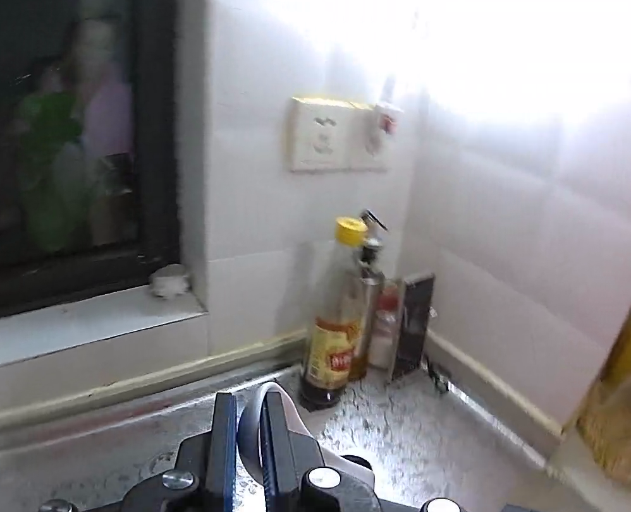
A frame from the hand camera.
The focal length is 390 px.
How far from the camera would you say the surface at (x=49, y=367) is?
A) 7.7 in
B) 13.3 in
B) 13.3 in
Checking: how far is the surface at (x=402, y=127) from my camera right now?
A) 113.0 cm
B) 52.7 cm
B) 52.7 cm
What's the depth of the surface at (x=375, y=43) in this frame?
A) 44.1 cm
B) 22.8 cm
A) 44.1 cm
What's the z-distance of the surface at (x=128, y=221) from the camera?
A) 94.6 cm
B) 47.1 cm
B) 47.1 cm
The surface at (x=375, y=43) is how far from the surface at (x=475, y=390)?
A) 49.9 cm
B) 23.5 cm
A) 49.9 cm
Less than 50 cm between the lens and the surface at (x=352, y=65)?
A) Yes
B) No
A) Yes
